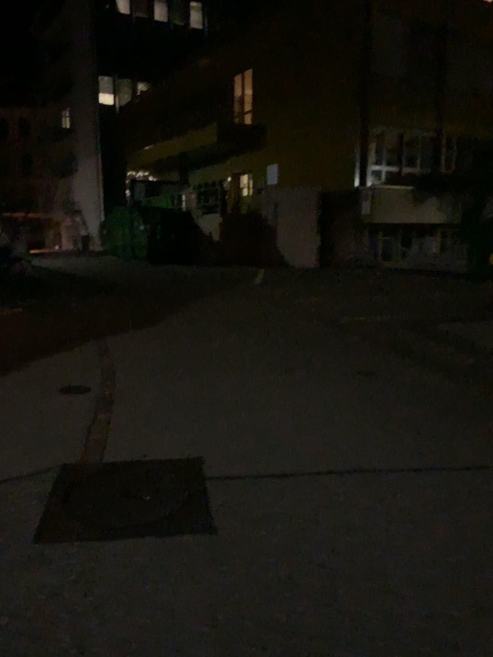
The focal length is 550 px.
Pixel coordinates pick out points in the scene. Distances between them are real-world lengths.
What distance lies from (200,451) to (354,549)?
1.33 meters

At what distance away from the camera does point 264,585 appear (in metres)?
2.25

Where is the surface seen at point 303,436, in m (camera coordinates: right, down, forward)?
(0.40, 0.81, 3.85)

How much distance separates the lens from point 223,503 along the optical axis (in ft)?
9.51

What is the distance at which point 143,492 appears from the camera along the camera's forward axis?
2977mm

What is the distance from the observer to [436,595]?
7.26 ft

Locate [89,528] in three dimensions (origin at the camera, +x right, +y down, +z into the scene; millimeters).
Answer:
(-739, 985, 2611)

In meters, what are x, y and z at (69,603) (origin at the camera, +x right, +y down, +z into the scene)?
(-0.68, 1.08, 2.11)

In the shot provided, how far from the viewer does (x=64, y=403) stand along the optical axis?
4293 mm

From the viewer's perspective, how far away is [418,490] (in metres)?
3.11

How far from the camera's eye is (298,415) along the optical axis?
13.8 ft

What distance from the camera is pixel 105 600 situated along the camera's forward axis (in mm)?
2131

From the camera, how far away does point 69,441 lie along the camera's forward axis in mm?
3664

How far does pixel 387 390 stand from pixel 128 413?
2195 mm

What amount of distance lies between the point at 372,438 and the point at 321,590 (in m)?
1.73

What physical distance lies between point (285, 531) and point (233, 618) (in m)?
0.66
